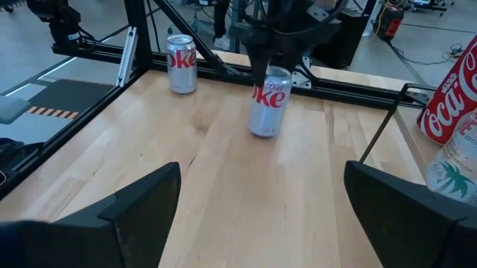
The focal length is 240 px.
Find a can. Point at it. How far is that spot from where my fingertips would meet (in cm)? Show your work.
Where the fingertips would meet: pixel (261, 174), depth ≈ 10.9 cm
Can: pixel (269, 100), depth ≈ 42.1 cm
Ahead = object depth - fingertip depth = 42.1 - 10.9 = 31.2 cm
Right of the fingertips ≈ 4.5 cm
Down from the fingertips ≈ -7.5 cm
Total distance = √(ahead² + right² + down²) = √(31.2² + 4.5² + (-7.5)²) = 32.4 cm
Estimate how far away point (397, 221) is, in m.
0.08
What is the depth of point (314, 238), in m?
0.33
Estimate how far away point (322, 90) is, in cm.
60.0
